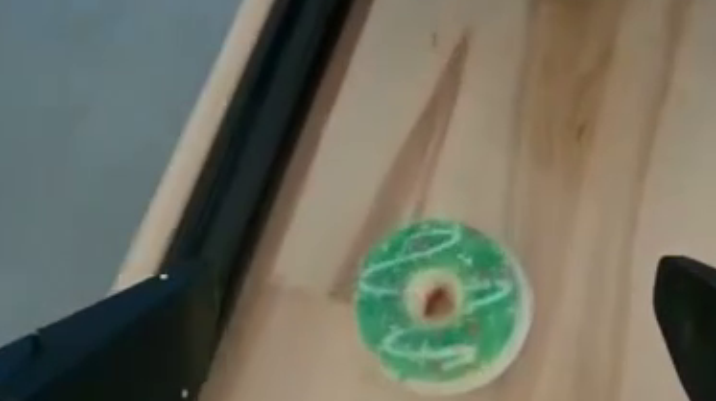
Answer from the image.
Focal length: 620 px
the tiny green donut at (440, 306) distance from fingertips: 2.0 inches.
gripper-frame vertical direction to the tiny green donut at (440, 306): Down.
